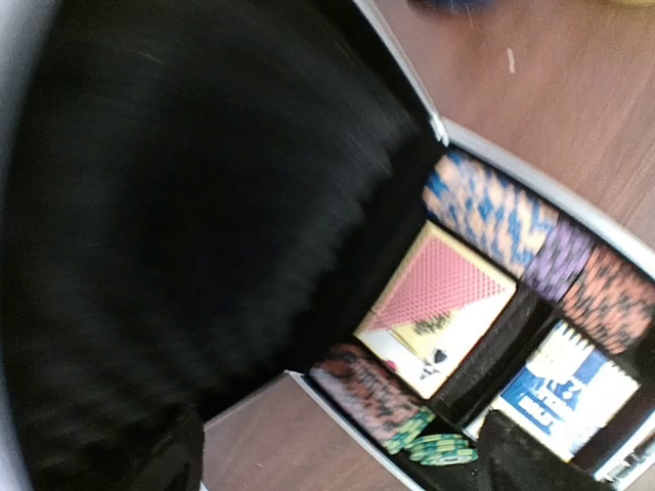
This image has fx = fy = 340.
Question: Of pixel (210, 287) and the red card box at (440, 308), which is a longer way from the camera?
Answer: The red card box at (440, 308) is more distant.

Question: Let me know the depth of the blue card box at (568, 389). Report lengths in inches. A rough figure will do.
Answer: Approximately 6 inches.

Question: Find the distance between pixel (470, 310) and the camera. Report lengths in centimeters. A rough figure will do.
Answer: It's about 19 centimeters away.

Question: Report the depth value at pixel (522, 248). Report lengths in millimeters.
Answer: It's about 157 millimeters away.

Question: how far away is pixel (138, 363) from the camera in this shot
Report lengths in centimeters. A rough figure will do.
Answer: Maybe 10 centimeters.

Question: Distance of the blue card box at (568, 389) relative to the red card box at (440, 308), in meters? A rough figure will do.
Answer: Best guess: 0.09 meters.

